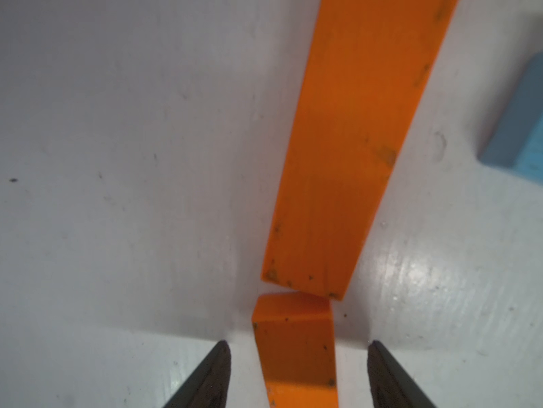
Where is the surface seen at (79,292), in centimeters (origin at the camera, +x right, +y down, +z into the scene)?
(-8.1, 3.5, 10.1)

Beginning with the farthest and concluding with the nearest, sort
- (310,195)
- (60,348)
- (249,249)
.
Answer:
(60,348) → (249,249) → (310,195)

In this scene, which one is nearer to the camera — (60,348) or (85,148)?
(85,148)

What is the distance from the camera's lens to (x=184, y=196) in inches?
3.28

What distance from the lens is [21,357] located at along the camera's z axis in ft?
0.383

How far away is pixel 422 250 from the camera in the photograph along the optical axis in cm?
7.6

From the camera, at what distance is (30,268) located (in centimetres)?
10.0

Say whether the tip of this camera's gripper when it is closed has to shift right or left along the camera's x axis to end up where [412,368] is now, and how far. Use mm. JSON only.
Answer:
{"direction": "right", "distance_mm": 54}

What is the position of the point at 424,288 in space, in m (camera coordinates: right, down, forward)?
(0.058, 0.030, 0.080)

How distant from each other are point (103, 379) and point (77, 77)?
0.127m

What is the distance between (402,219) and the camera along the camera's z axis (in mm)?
74

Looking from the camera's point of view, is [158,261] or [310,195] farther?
[158,261]

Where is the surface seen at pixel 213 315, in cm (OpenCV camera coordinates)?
(-2.4, 4.5, 9.7)

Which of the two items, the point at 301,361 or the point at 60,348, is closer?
the point at 301,361

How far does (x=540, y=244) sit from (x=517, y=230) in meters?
0.011

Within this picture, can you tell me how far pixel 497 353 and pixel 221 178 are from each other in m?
0.128

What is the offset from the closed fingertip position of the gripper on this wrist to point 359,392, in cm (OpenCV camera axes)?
(3.3, 2.6, 0.7)

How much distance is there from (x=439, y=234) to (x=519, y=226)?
25mm

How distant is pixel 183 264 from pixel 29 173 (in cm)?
6.0

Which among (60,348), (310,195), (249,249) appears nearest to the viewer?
(310,195)

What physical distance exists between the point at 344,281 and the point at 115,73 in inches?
3.64

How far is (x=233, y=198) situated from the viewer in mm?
81

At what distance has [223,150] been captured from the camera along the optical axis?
77 millimetres

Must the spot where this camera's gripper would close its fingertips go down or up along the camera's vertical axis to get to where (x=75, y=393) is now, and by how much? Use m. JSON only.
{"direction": "down", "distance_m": 0.036}

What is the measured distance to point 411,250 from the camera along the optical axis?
0.077 metres

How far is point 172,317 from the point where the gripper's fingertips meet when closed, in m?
0.052

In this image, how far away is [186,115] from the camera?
7.6cm
